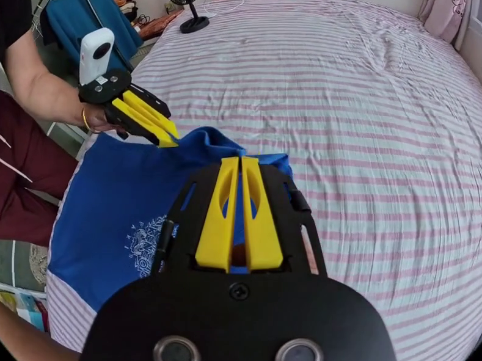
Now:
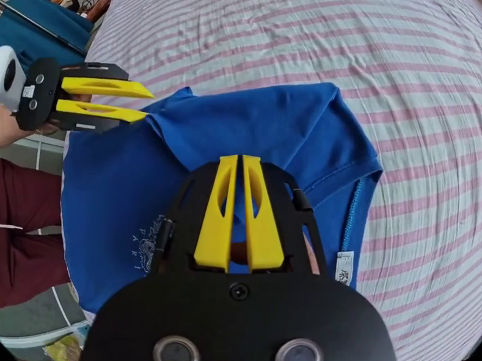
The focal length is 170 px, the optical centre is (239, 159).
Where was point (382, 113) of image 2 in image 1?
[318, 192]
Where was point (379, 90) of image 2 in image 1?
[322, 177]
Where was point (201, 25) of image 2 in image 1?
[224, 98]
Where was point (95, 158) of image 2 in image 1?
[119, 162]
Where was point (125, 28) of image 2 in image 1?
[170, 69]
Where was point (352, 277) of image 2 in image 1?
hidden
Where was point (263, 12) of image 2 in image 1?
[267, 103]
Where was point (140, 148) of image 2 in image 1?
[159, 170]
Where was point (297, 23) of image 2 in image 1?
[285, 118]
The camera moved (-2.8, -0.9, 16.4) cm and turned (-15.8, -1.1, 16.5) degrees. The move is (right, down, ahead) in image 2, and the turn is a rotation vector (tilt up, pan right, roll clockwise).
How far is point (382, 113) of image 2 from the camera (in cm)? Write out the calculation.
Match in image 1: (318, 192)
Lens distortion: too large to triangulate
Depth by eye ≈ 20.2 cm
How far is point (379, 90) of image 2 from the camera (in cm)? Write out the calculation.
Match in image 1: (322, 177)
Lens distortion: too large to triangulate
Depth by eye ≈ 20.7 cm
